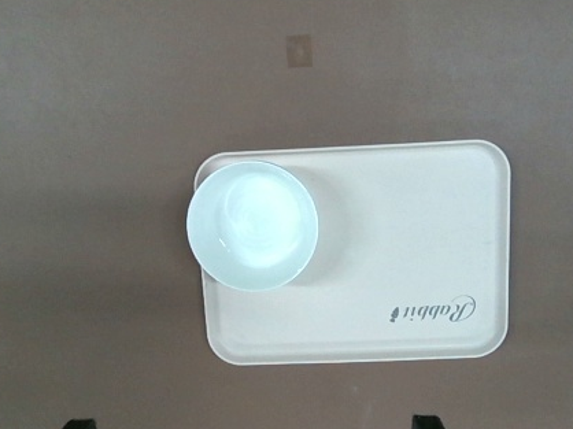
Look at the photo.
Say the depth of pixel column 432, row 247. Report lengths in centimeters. around 53.0 centimeters
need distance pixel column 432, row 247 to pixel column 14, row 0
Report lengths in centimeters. around 47.6 centimeters
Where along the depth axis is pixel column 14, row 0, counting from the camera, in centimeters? around 51.9 centimeters
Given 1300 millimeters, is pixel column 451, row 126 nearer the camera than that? yes
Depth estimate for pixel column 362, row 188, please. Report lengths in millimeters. around 525 millimeters
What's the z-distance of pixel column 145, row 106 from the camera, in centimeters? around 52.7 centimeters
